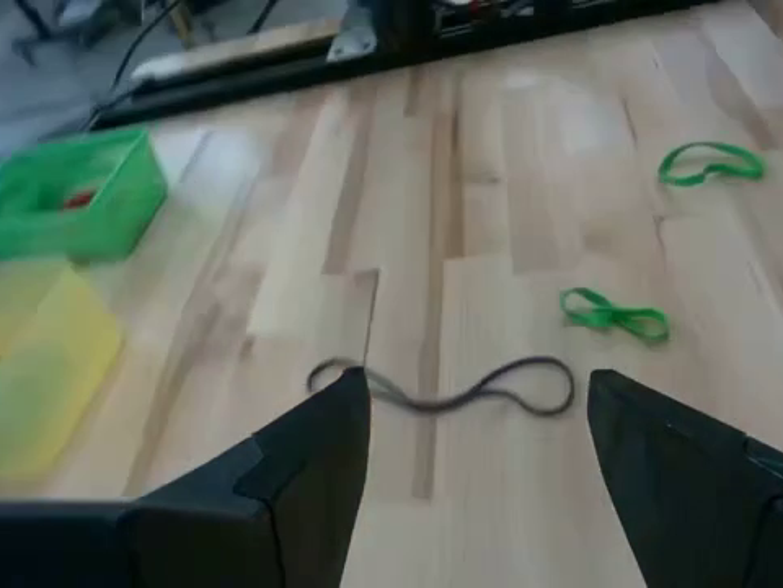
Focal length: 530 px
fingertips—the yellow basket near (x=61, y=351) distance?

My estimate: 12.2 in.

